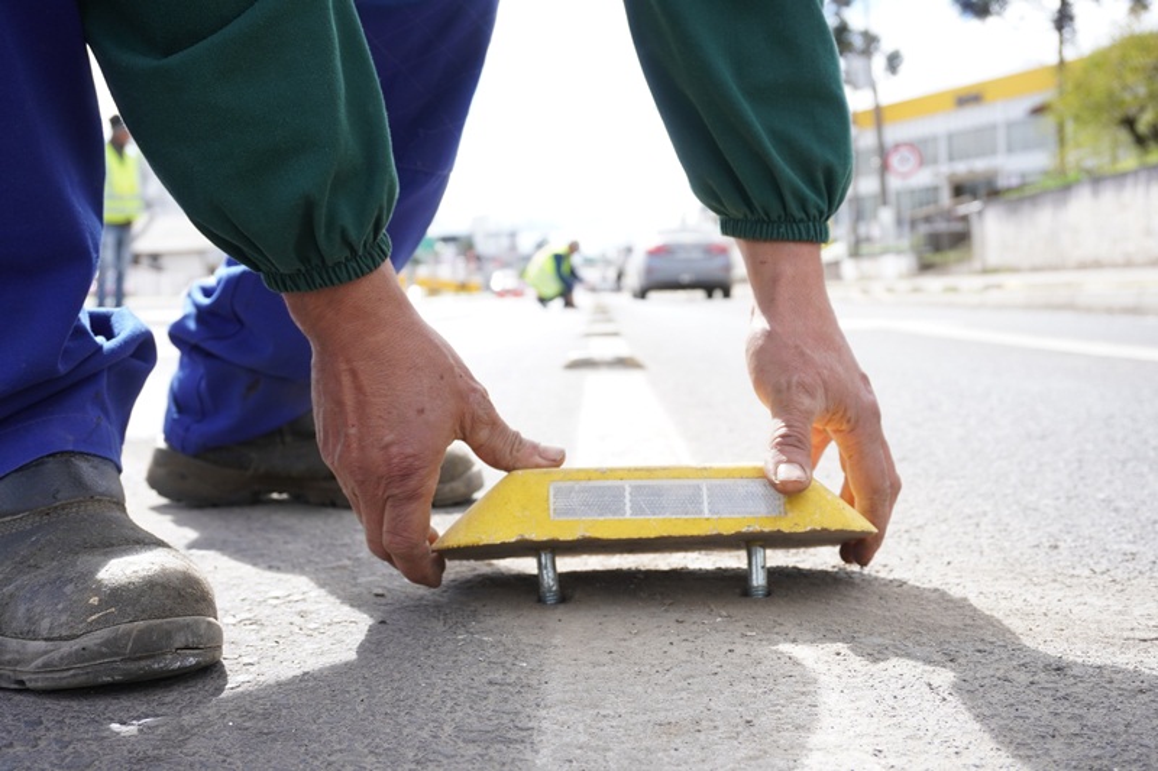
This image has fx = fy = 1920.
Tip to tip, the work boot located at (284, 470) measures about 0.28 m.
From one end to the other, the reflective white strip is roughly 0.15 m.
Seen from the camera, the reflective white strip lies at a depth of 1.23 m.
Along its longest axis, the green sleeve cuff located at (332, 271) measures 0.07 m.
